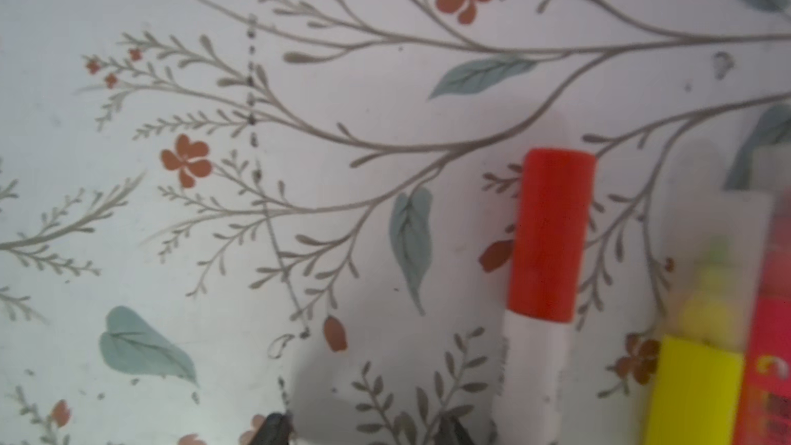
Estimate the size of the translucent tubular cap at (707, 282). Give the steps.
Real size ≈ 3.9 cm
Edge pixels: (696, 342), (724, 192)
Size in the image = √((724 − 696)² + (342 − 192)²) = 153 px
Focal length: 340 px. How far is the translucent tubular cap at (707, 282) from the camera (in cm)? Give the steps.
Distance from the camera = focal length × real size / size in the image = 340 × 3.9 / 153 = 8.7 cm
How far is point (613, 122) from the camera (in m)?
0.09
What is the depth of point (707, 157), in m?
0.09
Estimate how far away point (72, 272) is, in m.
0.10
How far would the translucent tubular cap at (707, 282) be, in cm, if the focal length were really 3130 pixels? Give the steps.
Distance from the camera = focal length × real size / size in the image = 3130 × 3.9 / 153 = 79.8 cm
